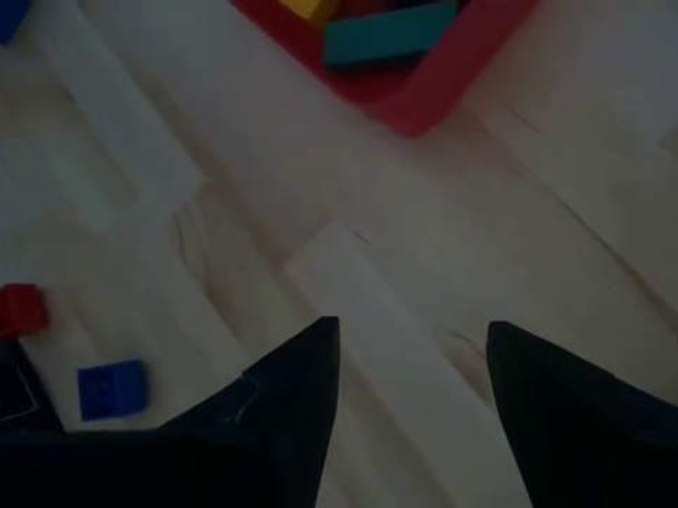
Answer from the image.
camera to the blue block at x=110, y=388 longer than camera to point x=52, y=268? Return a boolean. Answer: False
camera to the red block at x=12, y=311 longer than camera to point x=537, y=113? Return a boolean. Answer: True
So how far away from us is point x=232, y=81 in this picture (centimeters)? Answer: It's roughly 29.4 cm from the lens.
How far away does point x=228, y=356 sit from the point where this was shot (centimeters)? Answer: Approximately 28.1 cm.
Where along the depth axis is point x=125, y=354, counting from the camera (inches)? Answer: The camera is 12.4 in from point x=125, y=354.
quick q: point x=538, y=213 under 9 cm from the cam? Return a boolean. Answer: False
